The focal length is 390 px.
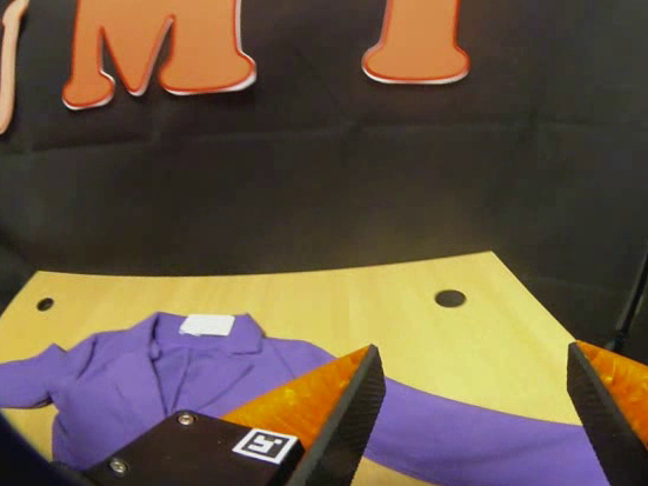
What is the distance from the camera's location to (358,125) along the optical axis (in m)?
0.530

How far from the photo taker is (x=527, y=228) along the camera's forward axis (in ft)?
2.167

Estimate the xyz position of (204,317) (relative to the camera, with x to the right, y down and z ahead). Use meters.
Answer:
(-0.208, 0.140, 0.601)

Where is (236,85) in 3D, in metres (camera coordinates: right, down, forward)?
(-0.139, -0.236, 0.484)

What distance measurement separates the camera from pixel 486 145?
1.792ft

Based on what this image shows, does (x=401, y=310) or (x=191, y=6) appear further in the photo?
(x=401, y=310)

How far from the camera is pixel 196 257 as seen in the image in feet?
2.332

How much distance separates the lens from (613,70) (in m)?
0.417

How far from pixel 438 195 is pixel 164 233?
1.681 feet

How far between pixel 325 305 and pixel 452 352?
9.11 inches

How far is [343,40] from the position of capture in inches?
17.36

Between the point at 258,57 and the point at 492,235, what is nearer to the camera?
the point at 258,57

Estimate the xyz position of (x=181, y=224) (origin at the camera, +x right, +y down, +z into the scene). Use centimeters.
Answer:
(-26.4, -2.8, 65.6)

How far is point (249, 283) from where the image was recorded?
2.370 feet

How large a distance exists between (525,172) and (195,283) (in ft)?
2.197

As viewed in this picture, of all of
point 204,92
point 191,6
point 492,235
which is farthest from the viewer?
point 492,235

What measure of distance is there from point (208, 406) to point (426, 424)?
0.267m

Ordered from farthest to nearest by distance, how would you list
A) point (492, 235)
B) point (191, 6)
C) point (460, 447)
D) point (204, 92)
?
point (492, 235), point (204, 92), point (191, 6), point (460, 447)

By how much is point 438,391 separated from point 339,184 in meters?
0.377

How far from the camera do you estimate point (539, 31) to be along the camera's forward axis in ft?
1.320

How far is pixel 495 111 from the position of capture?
1.643ft

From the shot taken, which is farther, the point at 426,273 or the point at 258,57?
the point at 426,273

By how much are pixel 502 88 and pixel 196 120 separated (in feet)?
1.538
